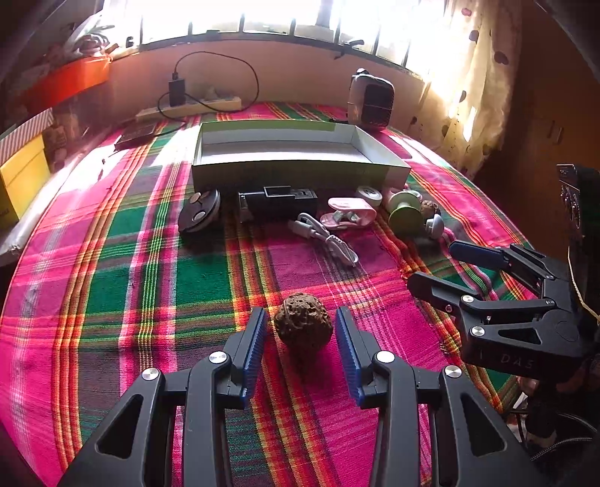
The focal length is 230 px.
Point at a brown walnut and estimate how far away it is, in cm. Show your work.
Location: (303, 327)
Edge pixels: (282, 342), (324, 307)
Size in pixels = sqrt((324 - 282)**2 + (342 - 307)**2) = 55 px
Actual size ~ 2.7 cm
Distance = focal length * actual size / size in pixels = 230 * 2.7 / 55 = 11.3 cm
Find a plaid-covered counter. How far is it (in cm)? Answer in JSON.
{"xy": [131, 262], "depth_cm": 14.1}
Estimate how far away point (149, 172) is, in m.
0.23
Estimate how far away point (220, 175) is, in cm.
18.5
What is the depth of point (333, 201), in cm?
18.3
